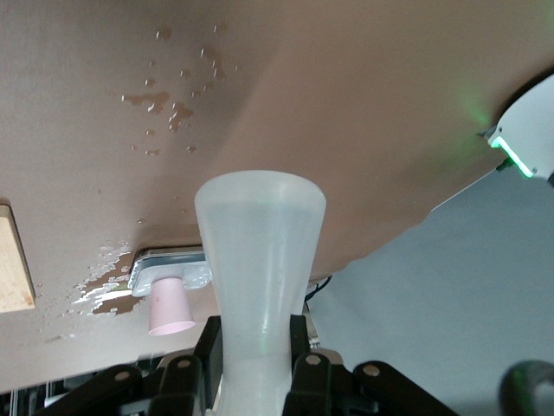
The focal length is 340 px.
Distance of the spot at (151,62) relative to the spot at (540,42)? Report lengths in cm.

42.4

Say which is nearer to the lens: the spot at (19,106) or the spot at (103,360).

spot at (19,106)

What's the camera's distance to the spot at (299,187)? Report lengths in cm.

15.2

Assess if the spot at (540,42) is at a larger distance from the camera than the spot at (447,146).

no

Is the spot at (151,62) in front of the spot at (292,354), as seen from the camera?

no

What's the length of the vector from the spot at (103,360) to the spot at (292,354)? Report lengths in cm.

152.5

